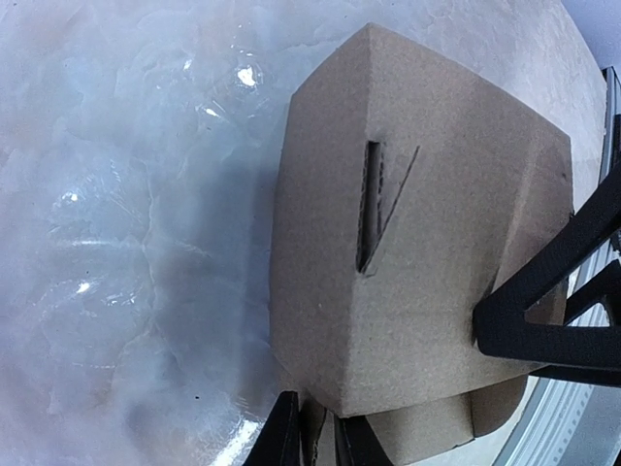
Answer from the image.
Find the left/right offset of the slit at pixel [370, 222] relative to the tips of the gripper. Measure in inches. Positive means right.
0.5

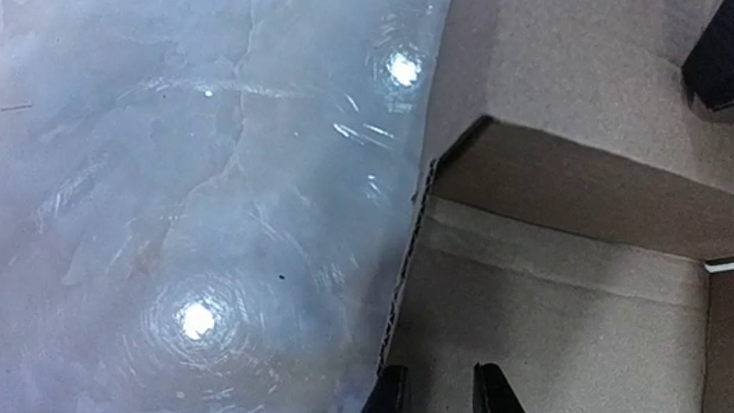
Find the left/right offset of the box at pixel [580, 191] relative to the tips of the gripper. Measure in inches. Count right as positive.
1.2

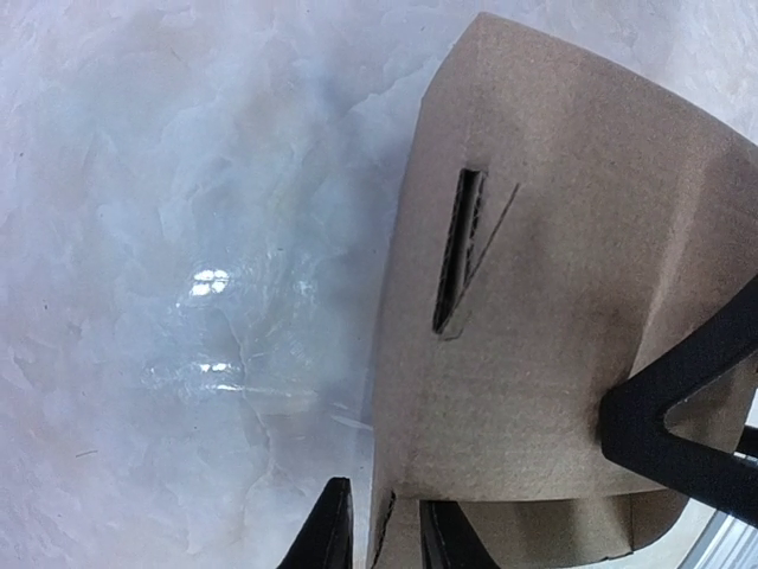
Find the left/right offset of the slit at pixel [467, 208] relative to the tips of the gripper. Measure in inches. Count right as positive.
0.6

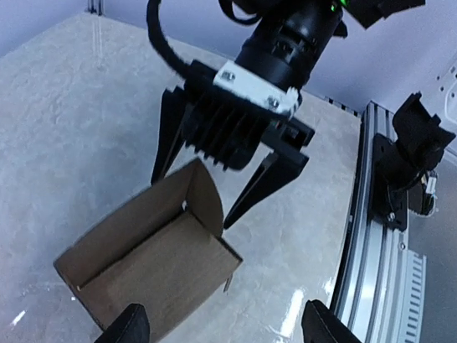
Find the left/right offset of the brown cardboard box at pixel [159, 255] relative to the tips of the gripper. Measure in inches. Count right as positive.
-1.7

